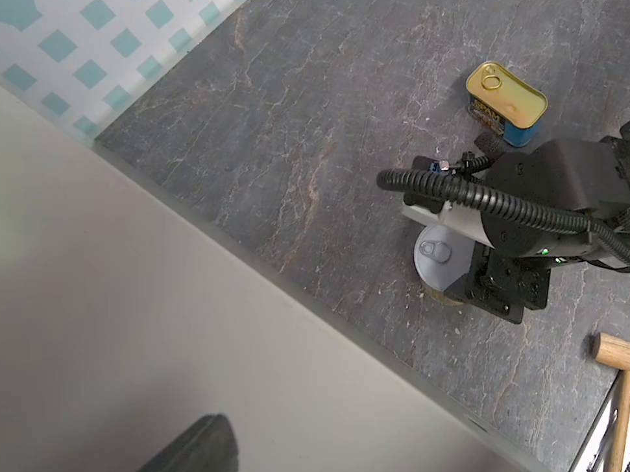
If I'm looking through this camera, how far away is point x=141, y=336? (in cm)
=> 16.8 cm
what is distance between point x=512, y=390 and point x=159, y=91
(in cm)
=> 60.5 cm
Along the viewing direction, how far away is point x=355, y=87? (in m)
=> 0.605 m
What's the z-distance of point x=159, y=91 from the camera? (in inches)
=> 27.6 in
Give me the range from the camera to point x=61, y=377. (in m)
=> 0.172 m
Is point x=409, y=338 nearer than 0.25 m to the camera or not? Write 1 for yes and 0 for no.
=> 0
